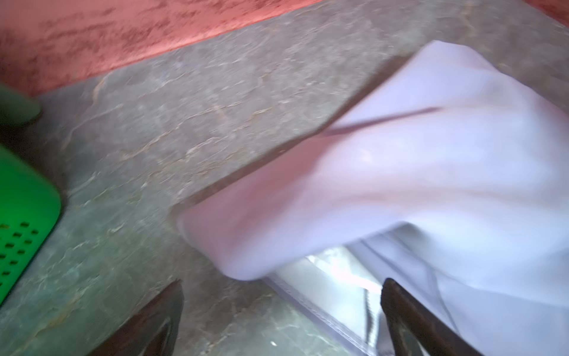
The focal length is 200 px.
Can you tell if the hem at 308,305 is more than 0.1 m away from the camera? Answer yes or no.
Yes.
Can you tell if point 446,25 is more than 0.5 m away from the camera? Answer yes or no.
No.
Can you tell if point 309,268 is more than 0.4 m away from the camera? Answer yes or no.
No.
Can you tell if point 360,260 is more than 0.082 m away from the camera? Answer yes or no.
Yes.
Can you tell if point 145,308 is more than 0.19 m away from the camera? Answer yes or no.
No.
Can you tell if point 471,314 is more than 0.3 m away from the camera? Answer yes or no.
No.
